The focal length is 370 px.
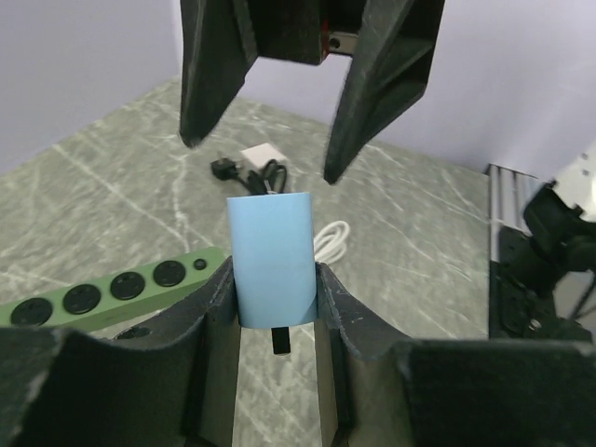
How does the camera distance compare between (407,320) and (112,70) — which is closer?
(407,320)

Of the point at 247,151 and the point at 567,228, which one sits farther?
the point at 247,151

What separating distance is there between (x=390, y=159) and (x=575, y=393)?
27.01 inches

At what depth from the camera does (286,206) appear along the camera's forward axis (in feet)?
0.371

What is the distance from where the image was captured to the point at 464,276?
1.659 feet

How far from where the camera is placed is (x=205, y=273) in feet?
1.378

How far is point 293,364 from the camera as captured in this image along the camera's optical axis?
32 mm

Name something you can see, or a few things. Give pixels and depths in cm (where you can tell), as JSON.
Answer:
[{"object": "black cable", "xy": [237, 172]}, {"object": "grey marbled worktop", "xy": [438, 251], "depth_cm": 53.2}, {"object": "small white cube adapter", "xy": [263, 155], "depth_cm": 59.2}, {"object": "coiled white cable", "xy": [331, 240]}]

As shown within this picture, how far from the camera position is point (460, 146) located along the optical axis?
715mm

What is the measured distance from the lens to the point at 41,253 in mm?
442

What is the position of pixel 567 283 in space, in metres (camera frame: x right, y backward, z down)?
(0.387, -0.515, 0.083)

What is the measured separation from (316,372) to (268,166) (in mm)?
547

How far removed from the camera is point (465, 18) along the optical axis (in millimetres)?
580

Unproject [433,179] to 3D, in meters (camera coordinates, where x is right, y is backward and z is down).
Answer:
(0.249, -0.662, -0.085)

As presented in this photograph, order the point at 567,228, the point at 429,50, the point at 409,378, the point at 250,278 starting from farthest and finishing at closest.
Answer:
the point at 567,228
the point at 429,50
the point at 250,278
the point at 409,378

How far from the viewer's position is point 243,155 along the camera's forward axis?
59.3 centimetres

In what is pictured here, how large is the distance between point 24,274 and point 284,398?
1.586ft

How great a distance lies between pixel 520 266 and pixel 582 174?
14.9cm
